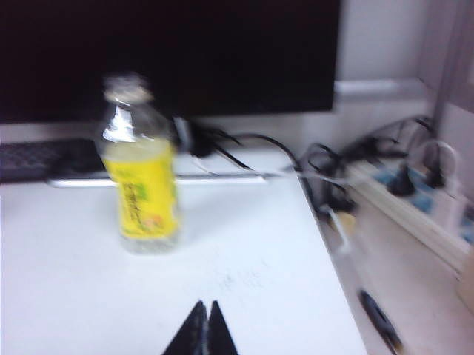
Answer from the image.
After turning this image 90 degrees to the left, is the bottle @ [134, 144] in the top or bottom half?
A. top B. bottom
B. bottom

Treating the image as a 2D array with row 0 at the bottom, is the bottle @ [134, 144] in a lower-numbered row than the power strip?
A. no B. yes
A. no

Moving the bottle @ [134, 144] only sideways to close the gap with the power strip, does it go left or right?
A. right B. left
A. right

Imagine wiping the image blank with a sideways stroke beginning at the left border. Does the power strip vanish ahead of the centre point?
A. yes B. no
B. no

Measuring distance in pixels from the image's bottom edge, which of the bottle @ [134, 144] or the power strip is farther?
A. the power strip B. the bottle
B. the bottle

